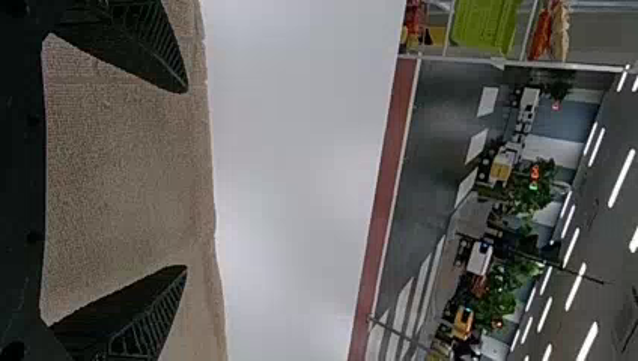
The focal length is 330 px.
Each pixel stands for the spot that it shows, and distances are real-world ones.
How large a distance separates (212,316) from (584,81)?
1342.3cm

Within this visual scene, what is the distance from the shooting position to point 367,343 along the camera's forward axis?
3.978 m

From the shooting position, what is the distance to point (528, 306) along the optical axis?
373.25 inches

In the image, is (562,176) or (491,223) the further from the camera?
(562,176)

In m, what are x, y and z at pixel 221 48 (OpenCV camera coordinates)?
(-0.088, -0.118, 0.293)

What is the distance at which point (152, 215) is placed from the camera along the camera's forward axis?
10.49 inches

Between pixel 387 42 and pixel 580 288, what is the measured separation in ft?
28.299

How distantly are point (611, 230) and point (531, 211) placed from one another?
2.016 m

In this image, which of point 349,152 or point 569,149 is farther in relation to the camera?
point 569,149

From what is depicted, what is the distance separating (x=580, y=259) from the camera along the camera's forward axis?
7.504 meters

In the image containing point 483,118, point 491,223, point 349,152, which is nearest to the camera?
point 349,152

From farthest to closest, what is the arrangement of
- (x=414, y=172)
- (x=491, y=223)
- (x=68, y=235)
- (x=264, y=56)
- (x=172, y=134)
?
(x=491, y=223) → (x=414, y=172) → (x=264, y=56) → (x=172, y=134) → (x=68, y=235)

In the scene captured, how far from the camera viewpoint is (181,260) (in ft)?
0.990

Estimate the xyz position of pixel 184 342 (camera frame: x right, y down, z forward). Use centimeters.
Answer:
(-13.7, 16.6, 32.9)

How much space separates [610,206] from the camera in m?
6.710

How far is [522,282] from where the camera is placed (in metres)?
9.667

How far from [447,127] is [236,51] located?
454.8 centimetres

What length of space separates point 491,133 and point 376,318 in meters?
6.237

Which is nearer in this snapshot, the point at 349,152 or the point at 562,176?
the point at 349,152

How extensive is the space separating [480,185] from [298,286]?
884.3cm

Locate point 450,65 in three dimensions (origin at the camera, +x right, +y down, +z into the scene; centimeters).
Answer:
(154.7, -134.0, 381.6)

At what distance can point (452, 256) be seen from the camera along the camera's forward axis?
7396 mm

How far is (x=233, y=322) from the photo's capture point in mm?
415
